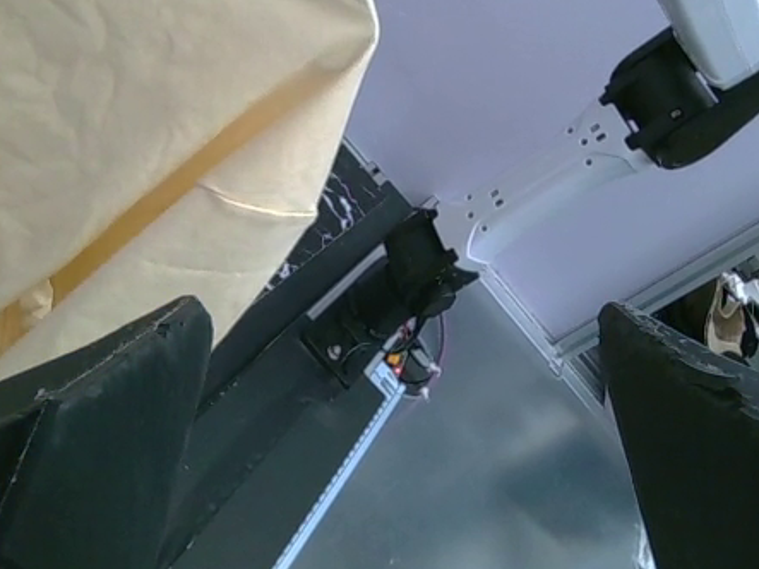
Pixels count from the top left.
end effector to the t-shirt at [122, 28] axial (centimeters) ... 14.4
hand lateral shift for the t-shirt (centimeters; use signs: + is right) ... -11.5
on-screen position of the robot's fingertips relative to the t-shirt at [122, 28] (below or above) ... below
